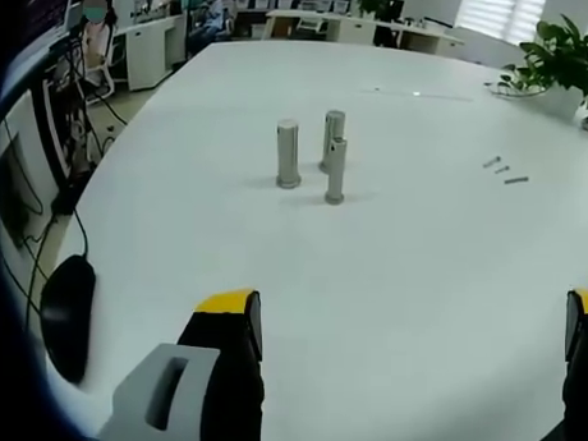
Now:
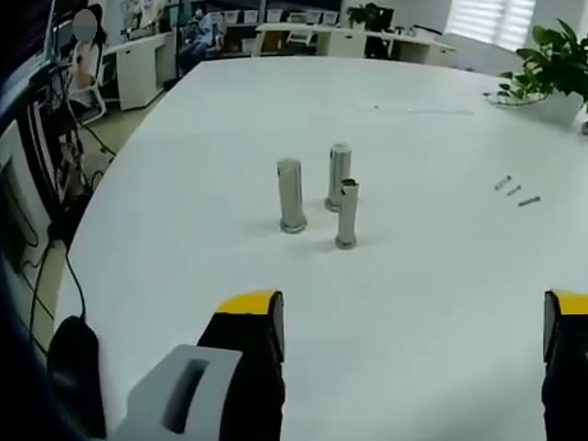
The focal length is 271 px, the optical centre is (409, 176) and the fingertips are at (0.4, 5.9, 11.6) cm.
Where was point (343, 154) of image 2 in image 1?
[337, 118]
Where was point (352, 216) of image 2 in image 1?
[341, 173]
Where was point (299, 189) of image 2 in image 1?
[295, 149]
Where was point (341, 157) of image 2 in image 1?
[335, 122]
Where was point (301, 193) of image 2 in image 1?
[296, 152]
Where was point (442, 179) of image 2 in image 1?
[434, 154]
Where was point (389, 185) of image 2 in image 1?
[381, 155]
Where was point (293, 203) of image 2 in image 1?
[289, 162]
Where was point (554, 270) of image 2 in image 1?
[539, 248]
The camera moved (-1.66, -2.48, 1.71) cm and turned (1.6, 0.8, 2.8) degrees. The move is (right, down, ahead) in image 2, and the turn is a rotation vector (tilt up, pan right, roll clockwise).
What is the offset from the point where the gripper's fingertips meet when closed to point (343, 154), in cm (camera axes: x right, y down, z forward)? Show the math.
Match in image 1: (337, 118)
Lens distortion: small
Without the rotation = (337, 118) rotated by (-1.6, -0.8, -2.8) degrees = (331, 129)
Disparity in y = 129 - 154 = -25 px
Pixels from centre = 129 - 176 = -47 px
Depth = (focal length × move down - pixels from centre × move ahead) / disparity = (271 × (-2.48) - (-47) × 1.71) / (-25) = (-672.08 - (-80.37)) / (-25) = -591.71 / (-25) = 23.7 cm
Right of the camera ≈ -6.0 cm
Down from the camera ≈ -2.1 cm
From the fingertips = (right, down, depth) - fingertips = (-6.0, -2.1, 23.7) - (0.4, 5.9, 11.6) = (-6.4, -8.0, 12.1) cm
Between the fingers? no
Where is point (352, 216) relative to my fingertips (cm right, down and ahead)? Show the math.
Match in image 1: (341, 173)
Lens distortion: small
Without the rotation = (341, 173) rotated by (-1.6, -0.8, -2.8) degrees = (337, 184)
Disparity in y = 184 - 216 = -32 px
Pixels from centre = 184 - 176 = 8 px
Depth = (focal length × move down - pixels from centre × move ahead) / disparity = (271 × (-2.48) - 8 × 1.71) / (-32) = (-672.08 - 13.68) / (-32) = -685.76 / (-32) = 21.4 cm
Right of the camera = (x - centre x) × depth / focal length = (352 - 409) × 21.4 / 271 = -4.5 cm
Down from the camera = (y - centre y) × depth / focal length = (216 - 176) × 21.4 / 271 = 3.2 cm
From the fingertips = (right, down, depth) - fingertips = (-4.5, 3.2, 21.4) - (0.4, 5.9, 11.6) = (-4.9, -2.7, 9.8) cm
Between the fingers? no
